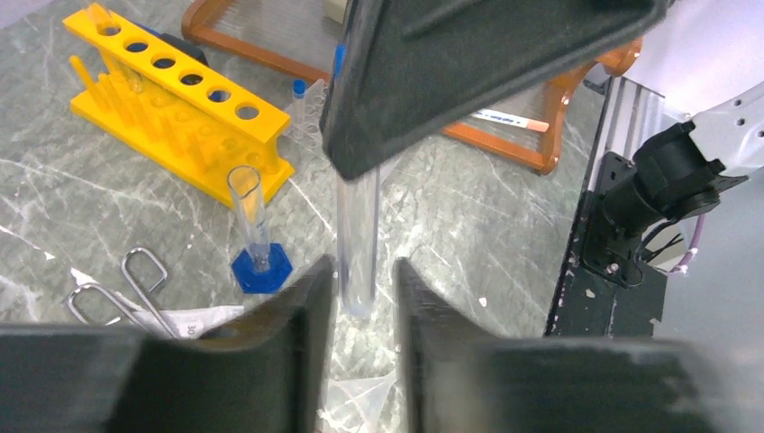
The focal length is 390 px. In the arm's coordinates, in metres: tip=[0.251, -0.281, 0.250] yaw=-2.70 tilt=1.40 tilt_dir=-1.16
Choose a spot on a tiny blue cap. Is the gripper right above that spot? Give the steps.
Tiny blue cap: pixel (298, 86)
Spot straight below the gripper: (365, 264)
Offset right in the picture: about -0.052 m
Offset up in the picture: about 0.247 m
Picture right, in the arm's axes = (cos(yaw), sin(yaw)) = (cos(-2.70), sin(-2.70)) = (-0.904, -0.427)
Picture up, in the arm's axes = (-sin(yaw), cos(yaw)) = (0.427, -0.904)
Move = offset right * picture right + offset up * picture up = -0.052 * (-0.904, -0.427) + 0.247 * (0.427, -0.904) = (0.152, -0.201) m
Target = tip + move = (0.251, -0.281) + (0.152, -0.201) = (0.403, -0.482) m
Length of the move = sqrt(0.152^2 + (-0.201)^2) = 0.252 m
Lined up (within 0.02 m)? 0.252 >= 0.02, so no
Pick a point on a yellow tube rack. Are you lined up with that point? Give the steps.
Yellow tube rack: pixel (184, 116)
Spot straight below the gripper: (365, 264)
Offset right in the picture: about -0.178 m
Offset up in the picture: about 0.249 m
Picture right, in the arm's axes = (cos(yaw), sin(yaw)) = (cos(-2.70), sin(-2.70)) = (-0.904, -0.427)
Picture up, in the arm's axes = (-sin(yaw), cos(yaw)) = (0.427, -0.904)
Move = offset right * picture right + offset up * picture up = -0.178 * (-0.904, -0.427) + 0.249 * (0.427, -0.904) = (0.267, -0.149) m
Target = tip + move = (0.251, -0.281) + (0.267, -0.149) = (0.518, -0.430) m
Length of the move = sqrt(0.267^2 + (-0.149)^2) = 0.306 m
Lined up (within 0.02 m)? 0.306 >= 0.02, so no
